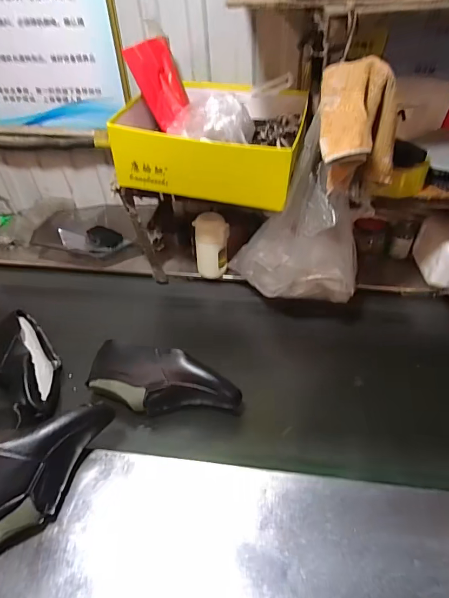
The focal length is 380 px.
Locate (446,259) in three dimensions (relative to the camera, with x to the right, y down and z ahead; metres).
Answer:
(0.505, -0.089, 0.875)

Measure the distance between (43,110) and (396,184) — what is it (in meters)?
0.853

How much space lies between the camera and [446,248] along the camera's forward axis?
873mm

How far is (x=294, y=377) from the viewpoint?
2.723ft

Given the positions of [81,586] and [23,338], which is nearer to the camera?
[81,586]

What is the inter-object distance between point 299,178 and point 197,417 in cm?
48.6

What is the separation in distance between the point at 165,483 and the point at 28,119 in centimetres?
93.6

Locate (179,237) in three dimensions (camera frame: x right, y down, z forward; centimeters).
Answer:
(-12.2, -16.6, 104.0)

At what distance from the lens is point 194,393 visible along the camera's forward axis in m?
0.693

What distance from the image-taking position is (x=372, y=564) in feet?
1.683

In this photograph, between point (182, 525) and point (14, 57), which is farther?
point (14, 57)

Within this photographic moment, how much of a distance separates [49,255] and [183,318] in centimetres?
43.9

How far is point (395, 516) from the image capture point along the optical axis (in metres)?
0.548

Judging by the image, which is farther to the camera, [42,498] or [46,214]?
[46,214]

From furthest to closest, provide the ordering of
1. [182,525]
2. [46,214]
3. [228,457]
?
[46,214] > [228,457] > [182,525]

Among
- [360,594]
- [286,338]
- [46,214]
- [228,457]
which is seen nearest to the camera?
[360,594]

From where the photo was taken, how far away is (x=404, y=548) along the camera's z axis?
0.524m

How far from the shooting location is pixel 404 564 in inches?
20.09

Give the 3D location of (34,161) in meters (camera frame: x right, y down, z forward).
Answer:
(-0.531, -0.386, 1.079)

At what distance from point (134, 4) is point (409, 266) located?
0.869m

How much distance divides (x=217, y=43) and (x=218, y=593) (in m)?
0.988

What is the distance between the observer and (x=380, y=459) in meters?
0.670

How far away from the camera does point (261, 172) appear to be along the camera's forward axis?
2.199 ft
